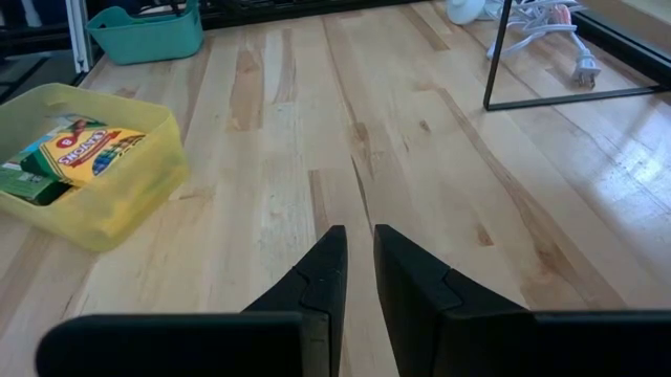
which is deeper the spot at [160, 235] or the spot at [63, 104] The spot at [63, 104]
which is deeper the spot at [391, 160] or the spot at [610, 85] The spot at [610, 85]
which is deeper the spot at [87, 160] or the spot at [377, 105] The spot at [377, 105]
